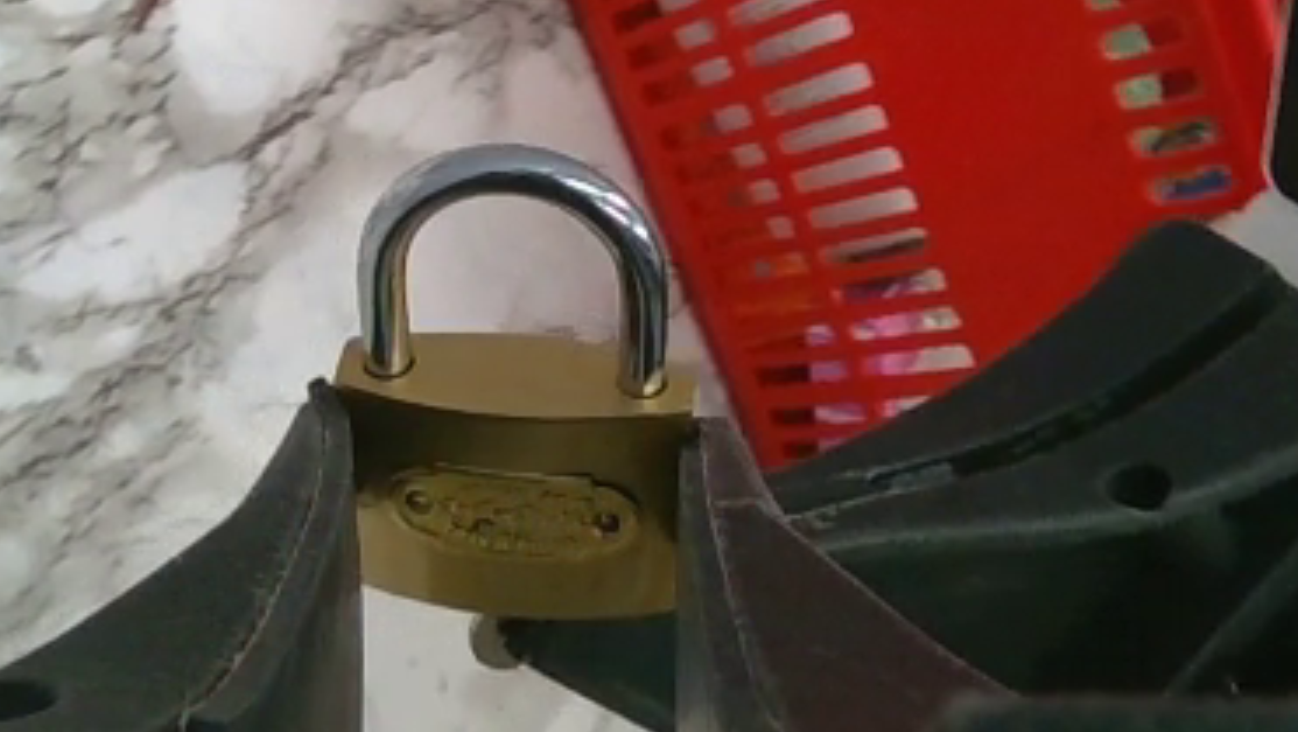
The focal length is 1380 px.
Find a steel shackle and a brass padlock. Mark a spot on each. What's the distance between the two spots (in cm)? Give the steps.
Steel shackle: at (474, 173), depth ~ 12.7 cm
Brass padlock: at (512, 453), depth ~ 13.6 cm
Difference in the image plane ~ 2.7 cm
Depth difference = 13.6 - 12.7 = 0.9 cm
Distance = sqrt(difference in the image plane**2 + depth difference**2) = sqrt(2.7**2 + 0.9**2) = 2.8 cm
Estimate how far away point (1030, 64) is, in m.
0.417
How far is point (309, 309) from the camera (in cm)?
38.9
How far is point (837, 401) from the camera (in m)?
0.514
